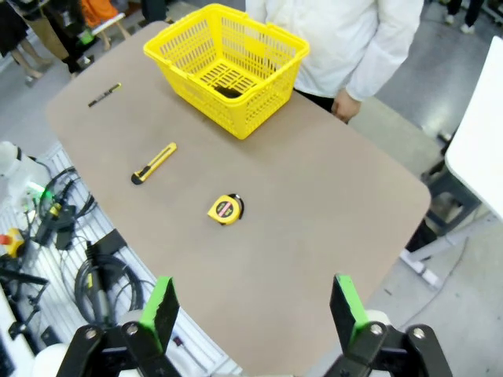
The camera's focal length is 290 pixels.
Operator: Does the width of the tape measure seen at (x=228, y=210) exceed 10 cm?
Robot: no
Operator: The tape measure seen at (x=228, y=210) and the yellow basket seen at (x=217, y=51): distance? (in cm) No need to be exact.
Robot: approx. 51 cm
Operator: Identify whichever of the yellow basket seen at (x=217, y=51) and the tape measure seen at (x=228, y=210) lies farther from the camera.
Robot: the yellow basket
